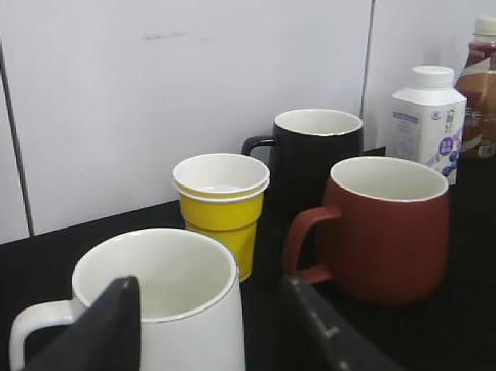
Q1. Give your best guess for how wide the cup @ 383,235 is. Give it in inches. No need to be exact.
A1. I'd estimate 4 in.

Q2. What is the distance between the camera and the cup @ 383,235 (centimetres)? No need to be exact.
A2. Maybe 34 cm.

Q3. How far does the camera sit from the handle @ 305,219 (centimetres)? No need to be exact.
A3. Around 35 cm.

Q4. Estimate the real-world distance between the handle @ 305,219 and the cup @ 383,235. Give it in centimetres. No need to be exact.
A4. approx 5 cm

